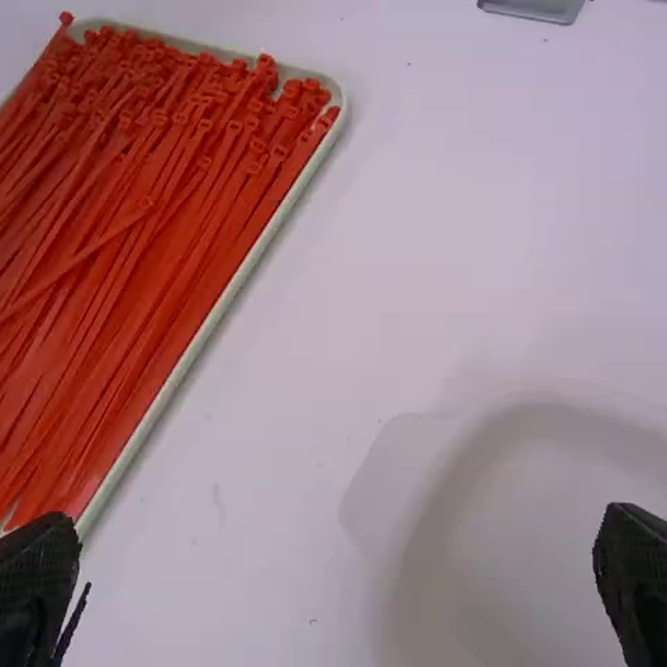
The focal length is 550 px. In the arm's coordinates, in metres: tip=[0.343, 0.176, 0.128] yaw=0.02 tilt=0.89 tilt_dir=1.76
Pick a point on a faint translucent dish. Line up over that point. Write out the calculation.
Faint translucent dish: at (542, 528)
Where the gripper would land: (410, 562)
Error right in the picture ≈ 0.054 m
Error up in the picture ≈ 0.014 m
Picture right, in the arm's axes = (cos(yaw), sin(yaw)) = (cos(0.02), sin(0.02)) = (1.000, 0.020)
Picture up, in the arm's axes = (-sin(yaw), cos(yaw)) = (-0.020, 1.000)
Move = error right × picture right + error up × picture up = 0.054 × (1.000, 0.020) + 0.014 × (-0.020, 1.000) = (0.054, 0.015) m
Goal = tip + move = (0.343, 0.176) + (0.054, 0.015) = (0.397, 0.191) m
Distance to move = √(0.054² + 0.015²) = 0.056 m
Lined up to begin with (within 0.02 m)? 0.056 ≥ 0.02, so no
